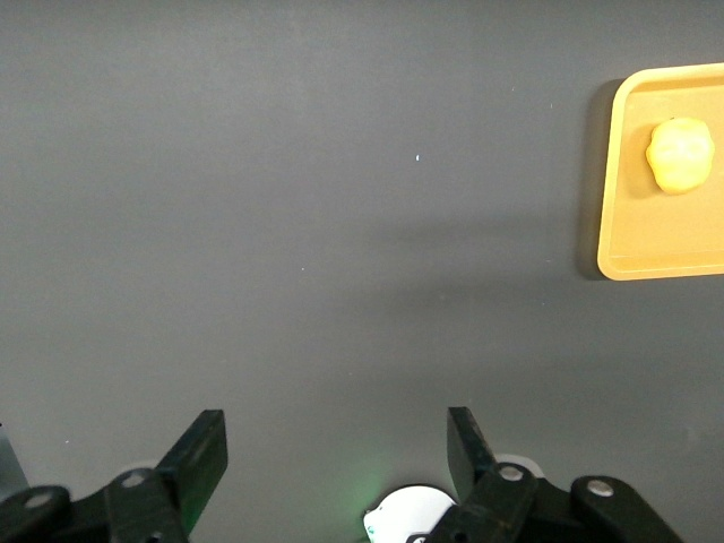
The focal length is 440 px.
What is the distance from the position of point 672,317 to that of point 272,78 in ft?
2.150

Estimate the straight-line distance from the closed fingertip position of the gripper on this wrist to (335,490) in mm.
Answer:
671

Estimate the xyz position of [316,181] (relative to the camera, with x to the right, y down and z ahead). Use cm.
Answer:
(-6.6, -12.6, 58.5)

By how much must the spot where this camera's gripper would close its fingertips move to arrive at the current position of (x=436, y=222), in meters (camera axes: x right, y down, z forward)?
(0.107, -0.136, 0.436)

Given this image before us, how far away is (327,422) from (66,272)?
0.453 m

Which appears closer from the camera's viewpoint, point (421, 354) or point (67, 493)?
point (67, 493)

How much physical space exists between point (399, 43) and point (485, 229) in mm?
261

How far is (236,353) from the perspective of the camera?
2.205ft

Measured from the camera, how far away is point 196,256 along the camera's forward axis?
0.621 meters

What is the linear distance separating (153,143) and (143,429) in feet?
1.521

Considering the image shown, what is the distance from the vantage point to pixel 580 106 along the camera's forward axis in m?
0.550

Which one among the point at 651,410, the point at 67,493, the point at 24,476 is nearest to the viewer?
the point at 67,493

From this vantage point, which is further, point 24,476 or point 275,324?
point 24,476

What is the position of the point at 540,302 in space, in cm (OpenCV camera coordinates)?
(25.5, 3.8, 63.8)

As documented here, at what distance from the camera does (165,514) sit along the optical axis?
8.9 centimetres

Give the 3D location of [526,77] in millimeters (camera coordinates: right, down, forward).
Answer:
(200, -246, 539)

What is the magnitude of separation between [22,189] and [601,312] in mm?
835

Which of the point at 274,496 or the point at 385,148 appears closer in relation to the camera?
the point at 385,148

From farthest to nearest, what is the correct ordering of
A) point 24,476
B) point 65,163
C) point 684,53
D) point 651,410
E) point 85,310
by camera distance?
point 24,476, point 651,410, point 85,310, point 65,163, point 684,53

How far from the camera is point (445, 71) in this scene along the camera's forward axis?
0.539 metres

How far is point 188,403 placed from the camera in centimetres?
70.4

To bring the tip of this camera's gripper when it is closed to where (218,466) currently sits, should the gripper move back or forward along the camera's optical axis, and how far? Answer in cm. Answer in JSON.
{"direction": "back", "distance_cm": 1.9}

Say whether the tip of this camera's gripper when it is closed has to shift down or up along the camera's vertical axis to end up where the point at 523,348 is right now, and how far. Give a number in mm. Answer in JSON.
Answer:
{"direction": "down", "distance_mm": 48}

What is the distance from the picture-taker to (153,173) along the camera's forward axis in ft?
1.916

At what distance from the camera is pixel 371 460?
0.736m

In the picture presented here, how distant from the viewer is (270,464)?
29.19 inches

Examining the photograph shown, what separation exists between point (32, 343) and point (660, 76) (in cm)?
94.2
